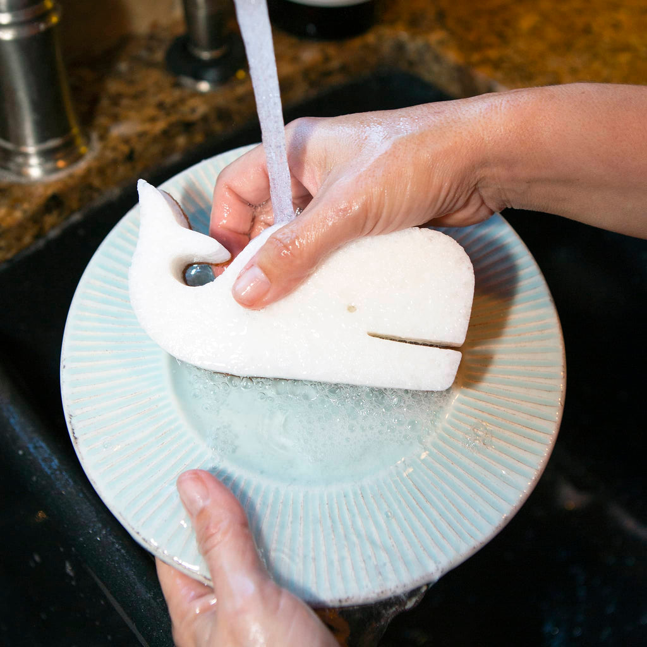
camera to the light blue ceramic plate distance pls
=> 38.2 cm
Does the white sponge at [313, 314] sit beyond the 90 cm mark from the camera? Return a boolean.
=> false
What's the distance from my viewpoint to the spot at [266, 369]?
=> 37.8 cm
